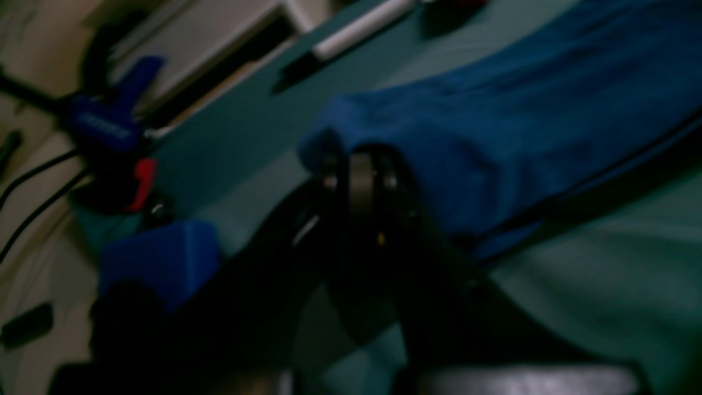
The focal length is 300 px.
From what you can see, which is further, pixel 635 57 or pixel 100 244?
pixel 100 244

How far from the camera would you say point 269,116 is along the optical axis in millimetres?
305

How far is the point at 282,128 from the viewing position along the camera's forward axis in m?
0.295

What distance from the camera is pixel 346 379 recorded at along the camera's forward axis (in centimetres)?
21.8

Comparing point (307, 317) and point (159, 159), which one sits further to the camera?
point (159, 159)

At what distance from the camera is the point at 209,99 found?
34.0 centimetres

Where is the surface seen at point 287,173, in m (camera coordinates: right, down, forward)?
(-0.065, -0.025, 0.280)

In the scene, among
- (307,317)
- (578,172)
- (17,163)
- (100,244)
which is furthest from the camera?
(17,163)

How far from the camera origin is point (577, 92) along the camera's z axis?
0.638 feet

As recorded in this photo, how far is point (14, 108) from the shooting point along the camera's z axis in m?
0.462

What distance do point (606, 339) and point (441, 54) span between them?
24.2 cm

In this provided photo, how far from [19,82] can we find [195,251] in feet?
0.636

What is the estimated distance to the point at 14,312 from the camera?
0.350 meters

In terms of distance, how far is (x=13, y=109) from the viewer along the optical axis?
0.462 m

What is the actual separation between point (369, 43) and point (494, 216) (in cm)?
20.9

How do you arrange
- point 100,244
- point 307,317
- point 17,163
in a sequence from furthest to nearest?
point 17,163 → point 100,244 → point 307,317

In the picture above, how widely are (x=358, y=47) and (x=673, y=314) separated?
0.309 meters

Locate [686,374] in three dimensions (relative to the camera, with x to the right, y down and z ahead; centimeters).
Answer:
(18.6, 9.8, 16.3)

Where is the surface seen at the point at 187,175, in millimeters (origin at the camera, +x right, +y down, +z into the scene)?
(-182, -27, 320)

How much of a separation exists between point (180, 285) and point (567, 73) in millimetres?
322

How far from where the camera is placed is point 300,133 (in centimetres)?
28.7

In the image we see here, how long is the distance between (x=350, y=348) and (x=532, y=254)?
14.6 centimetres
